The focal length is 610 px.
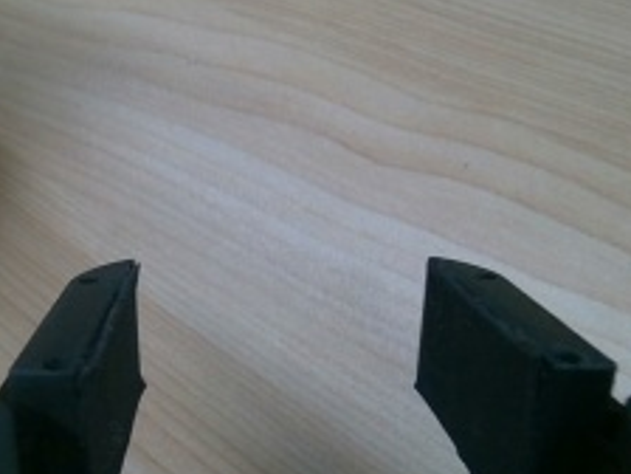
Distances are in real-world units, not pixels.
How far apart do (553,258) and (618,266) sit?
0.015 metres

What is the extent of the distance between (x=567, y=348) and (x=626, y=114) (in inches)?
5.47

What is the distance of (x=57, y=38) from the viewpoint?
207 mm

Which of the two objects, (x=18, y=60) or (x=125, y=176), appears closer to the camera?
(x=125, y=176)

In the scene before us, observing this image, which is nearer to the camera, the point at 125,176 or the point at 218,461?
the point at 218,461

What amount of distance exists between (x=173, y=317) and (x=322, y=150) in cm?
6.6

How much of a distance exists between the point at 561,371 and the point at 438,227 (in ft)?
0.329

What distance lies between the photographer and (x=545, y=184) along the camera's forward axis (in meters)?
0.178

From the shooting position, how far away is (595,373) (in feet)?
0.235

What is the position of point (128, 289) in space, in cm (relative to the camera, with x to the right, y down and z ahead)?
(-2.8, 0.8, 8.8)

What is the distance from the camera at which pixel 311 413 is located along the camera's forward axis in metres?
0.143

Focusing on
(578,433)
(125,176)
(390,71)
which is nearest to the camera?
(578,433)

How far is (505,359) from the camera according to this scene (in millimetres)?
79

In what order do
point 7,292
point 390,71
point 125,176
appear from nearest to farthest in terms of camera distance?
point 7,292
point 125,176
point 390,71

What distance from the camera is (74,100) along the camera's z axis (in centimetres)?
19.3

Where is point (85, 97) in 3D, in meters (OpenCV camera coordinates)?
(-0.075, -0.046, 0.193)

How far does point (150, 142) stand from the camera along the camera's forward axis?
18.4 centimetres

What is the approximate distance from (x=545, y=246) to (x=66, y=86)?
15.3 centimetres

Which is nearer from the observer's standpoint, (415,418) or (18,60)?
(415,418)

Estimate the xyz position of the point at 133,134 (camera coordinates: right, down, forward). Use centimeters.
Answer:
(-5.7, -3.2, 18.6)

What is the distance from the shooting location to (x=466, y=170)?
0.590ft

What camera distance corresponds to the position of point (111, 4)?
21.5cm
